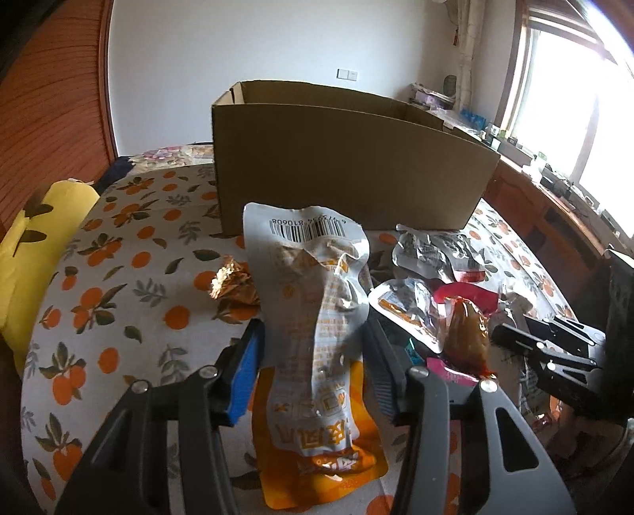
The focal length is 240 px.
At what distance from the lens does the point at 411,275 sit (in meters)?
0.208

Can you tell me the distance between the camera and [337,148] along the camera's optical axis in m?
0.176

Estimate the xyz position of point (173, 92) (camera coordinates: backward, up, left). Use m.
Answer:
(-1.269, 1.296, 1.073)

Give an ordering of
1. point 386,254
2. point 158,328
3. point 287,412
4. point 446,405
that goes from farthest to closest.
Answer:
1. point 386,254
2. point 158,328
3. point 287,412
4. point 446,405

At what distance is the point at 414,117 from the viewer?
34.7 cm

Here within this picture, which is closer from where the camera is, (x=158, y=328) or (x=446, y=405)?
(x=446, y=405)

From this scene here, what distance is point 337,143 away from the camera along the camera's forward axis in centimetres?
17.2

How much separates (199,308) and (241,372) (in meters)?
0.103

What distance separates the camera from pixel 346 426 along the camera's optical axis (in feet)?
0.288

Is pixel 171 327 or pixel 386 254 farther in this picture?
pixel 386 254

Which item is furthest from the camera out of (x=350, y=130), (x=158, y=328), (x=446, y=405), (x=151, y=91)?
(x=151, y=91)

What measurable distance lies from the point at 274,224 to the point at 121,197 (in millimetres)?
285

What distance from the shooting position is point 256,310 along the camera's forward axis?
171 mm

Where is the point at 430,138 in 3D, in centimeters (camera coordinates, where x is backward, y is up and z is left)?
(-18.0, 11.2, -10.3)

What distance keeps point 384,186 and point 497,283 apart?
0.181 metres

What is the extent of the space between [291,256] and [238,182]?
105 mm

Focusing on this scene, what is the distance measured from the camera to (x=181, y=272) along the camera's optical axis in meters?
0.183

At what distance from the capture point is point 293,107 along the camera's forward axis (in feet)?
0.471

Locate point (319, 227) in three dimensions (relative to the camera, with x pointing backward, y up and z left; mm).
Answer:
(-128, 19, -2)

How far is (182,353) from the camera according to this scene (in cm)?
13.6

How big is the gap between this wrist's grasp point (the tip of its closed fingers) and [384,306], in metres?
0.055

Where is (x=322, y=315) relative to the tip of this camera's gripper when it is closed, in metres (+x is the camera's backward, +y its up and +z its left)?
(0.028, 0.013, -0.003)

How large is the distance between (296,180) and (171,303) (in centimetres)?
14.0

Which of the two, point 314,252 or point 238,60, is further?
point 238,60

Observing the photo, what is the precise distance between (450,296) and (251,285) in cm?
15.8

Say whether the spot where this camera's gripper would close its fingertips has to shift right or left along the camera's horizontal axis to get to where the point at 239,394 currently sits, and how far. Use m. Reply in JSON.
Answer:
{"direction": "left", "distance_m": 0.026}

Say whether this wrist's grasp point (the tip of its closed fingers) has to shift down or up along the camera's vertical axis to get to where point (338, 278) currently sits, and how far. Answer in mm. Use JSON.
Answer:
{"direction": "up", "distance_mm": 28}
